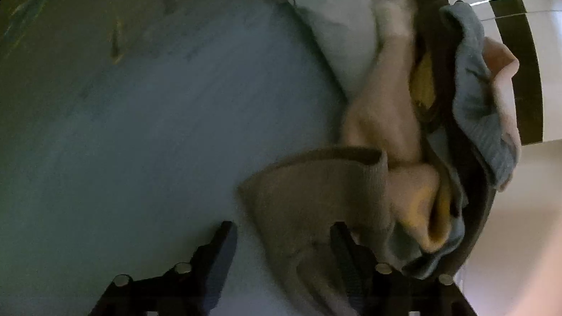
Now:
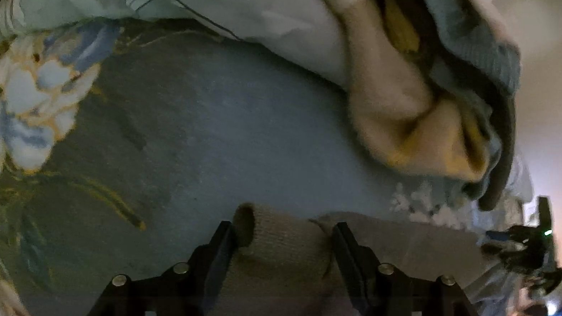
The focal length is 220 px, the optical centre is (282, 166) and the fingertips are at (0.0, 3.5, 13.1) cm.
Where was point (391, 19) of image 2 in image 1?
[420, 72]
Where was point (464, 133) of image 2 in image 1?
[435, 203]
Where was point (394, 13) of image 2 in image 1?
[425, 68]
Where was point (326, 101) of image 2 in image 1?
[328, 95]
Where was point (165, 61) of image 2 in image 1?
out of view
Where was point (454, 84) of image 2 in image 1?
[445, 156]
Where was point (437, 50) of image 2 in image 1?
[444, 122]
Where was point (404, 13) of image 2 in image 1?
[433, 72]
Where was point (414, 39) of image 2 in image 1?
[430, 97]
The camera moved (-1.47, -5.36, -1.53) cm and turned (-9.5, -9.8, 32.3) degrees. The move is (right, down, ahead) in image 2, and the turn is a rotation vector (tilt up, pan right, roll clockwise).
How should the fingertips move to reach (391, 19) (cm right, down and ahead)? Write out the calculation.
Match in image 1: (420, 72)
Lens distortion: too large to triangulate
Depth by eye ≈ 14.8 cm
Right of the camera ≈ 9.9 cm
Down from the camera ≈ -13.3 cm
From the fingertips = (right, down, depth) - fingertips = (9.9, -13.3, 14.8) - (0.0, 3.5, 13.1) = (9.9, -16.8, 1.7) cm
Is that point where the fingertips would close? no
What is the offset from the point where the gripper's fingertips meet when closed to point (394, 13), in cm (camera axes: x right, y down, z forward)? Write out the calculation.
Match in image 1: (425, 68)
Lens distortion: too large to triangulate
Depth by eye ≈ 14.2 cm
Right of the camera ≈ 10.1 cm
Down from the camera ≈ -13.7 cm
From the fingertips = (right, down, depth) - fingertips = (10.1, -13.7, 14.2) - (0.0, 3.5, 13.1) = (10.1, -17.2, 1.1) cm
Is that point where the fingertips would close? no
